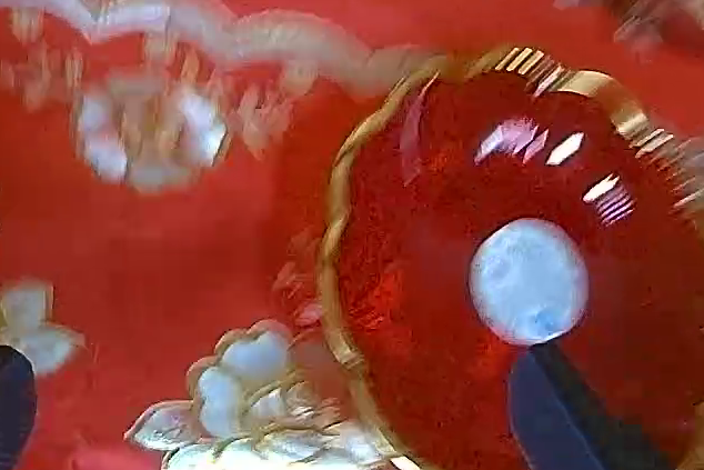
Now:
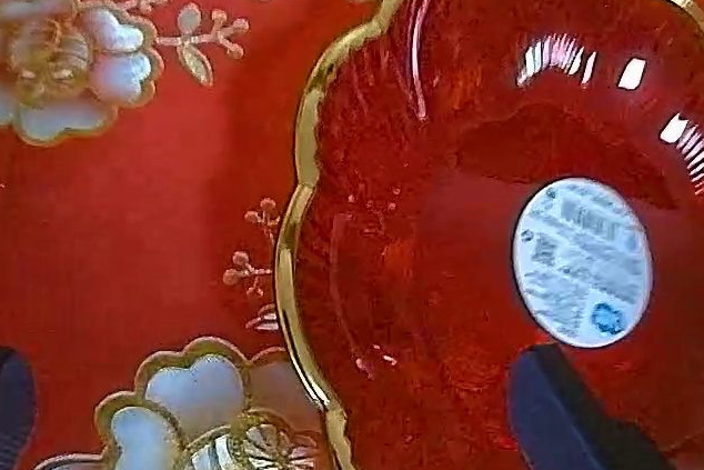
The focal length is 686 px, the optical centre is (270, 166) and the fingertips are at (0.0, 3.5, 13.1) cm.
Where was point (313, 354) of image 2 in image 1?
[349, 336]
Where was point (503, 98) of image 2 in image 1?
[474, 165]
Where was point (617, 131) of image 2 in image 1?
[557, 190]
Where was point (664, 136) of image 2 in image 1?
[591, 194]
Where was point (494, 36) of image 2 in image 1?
[468, 122]
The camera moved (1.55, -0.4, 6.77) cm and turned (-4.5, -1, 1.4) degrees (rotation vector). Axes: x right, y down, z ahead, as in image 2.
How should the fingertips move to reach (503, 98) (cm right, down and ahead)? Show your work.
Same point in image 1: (474, 165)
Lens distortion: too large to triangulate
Estimated depth ≈ 16.2 cm
Right of the camera ≈ 5.8 cm
Down from the camera ≈ -1.7 cm
From the fingertips = (right, down, depth) - fingertips = (5.8, -1.7, 16.2) - (0.0, 3.5, 13.1) = (5.8, -5.2, 3.1) cm
Would closing now pinch that exact spot? no
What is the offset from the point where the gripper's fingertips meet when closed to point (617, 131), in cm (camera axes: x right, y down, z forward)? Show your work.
Same point in image 1: (557, 190)
Lens distortion: too large to triangulate
Estimated depth ≈ 16.7 cm
Right of the camera ≈ 9.3 cm
Down from the camera ≈ -0.9 cm
From the fingertips = (right, down, depth) - fingertips = (9.3, -0.9, 16.7) - (0.0, 3.5, 13.1) = (9.3, -4.4, 3.6) cm
Would closing now pinch that exact spot? no
